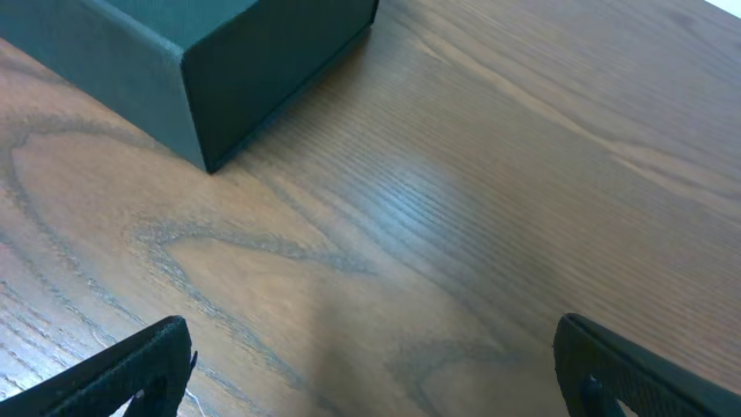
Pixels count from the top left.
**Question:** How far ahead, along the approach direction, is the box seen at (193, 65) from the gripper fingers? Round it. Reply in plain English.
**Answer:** Moving straight along its axis, the tool tip reaches the level of the box seen at (193, 65) after 8 centimetres.

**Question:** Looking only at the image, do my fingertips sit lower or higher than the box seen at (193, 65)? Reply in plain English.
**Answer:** In the image, the fingertips appear lower than the box seen at (193, 65).

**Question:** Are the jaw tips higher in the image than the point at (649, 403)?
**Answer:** Yes.

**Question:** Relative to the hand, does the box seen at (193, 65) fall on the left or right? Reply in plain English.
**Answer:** Relative to my fingers, the box seen at (193, 65) is on my left.

